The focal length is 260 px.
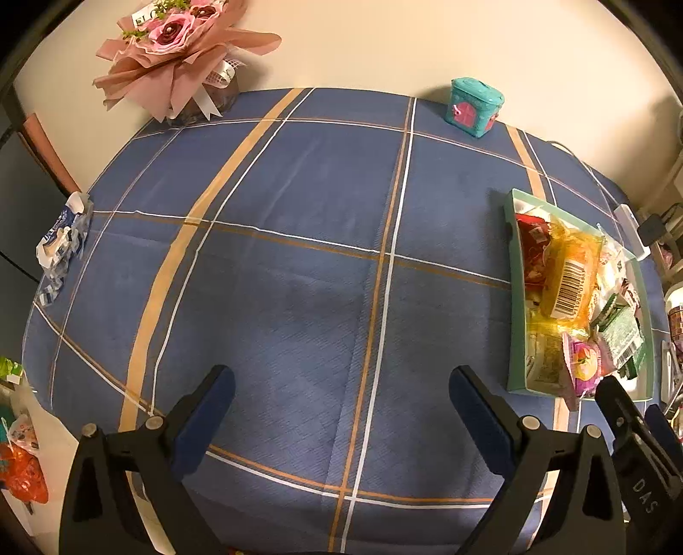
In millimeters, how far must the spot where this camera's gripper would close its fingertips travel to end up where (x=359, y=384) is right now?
78

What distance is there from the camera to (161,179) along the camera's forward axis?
1.020 feet

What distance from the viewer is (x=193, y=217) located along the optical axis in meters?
0.27

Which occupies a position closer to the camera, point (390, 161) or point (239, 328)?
point (239, 328)

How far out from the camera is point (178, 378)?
0.650 ft

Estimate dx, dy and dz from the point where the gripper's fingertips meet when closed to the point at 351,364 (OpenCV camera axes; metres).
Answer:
(0.009, 0.022, 0.073)

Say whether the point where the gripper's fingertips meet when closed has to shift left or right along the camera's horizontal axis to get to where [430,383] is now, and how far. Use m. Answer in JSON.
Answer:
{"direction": "right", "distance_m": 0.074}

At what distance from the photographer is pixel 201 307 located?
22.6cm

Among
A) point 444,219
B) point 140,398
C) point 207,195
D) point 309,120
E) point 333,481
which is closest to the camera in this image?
point 333,481

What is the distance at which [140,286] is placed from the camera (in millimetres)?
237

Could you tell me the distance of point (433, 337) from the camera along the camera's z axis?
21.0 cm

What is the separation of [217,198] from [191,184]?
6.5 centimetres

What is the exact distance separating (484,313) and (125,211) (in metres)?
0.49

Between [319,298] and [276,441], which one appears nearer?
[276,441]

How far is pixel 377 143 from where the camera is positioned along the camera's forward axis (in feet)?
1.03

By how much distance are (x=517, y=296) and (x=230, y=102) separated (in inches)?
22.89

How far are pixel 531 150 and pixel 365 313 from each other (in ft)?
1.46

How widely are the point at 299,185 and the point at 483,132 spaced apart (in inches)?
12.64

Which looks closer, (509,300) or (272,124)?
(509,300)

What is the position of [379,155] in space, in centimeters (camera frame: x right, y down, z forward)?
(5.1, -17.8, 30.4)

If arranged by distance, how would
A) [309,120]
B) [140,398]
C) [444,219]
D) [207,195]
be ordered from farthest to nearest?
[309,120], [207,195], [444,219], [140,398]

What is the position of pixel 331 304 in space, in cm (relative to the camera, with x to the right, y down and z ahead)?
(-0.7, 1.0, 22.5)

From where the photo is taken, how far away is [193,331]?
8.52 inches

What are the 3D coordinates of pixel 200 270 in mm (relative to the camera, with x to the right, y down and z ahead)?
(-143, -23, 242)

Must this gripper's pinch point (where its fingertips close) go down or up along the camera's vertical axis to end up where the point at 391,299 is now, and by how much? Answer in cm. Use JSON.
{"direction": "up", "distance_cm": 2.9}

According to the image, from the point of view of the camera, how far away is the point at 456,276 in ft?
0.77
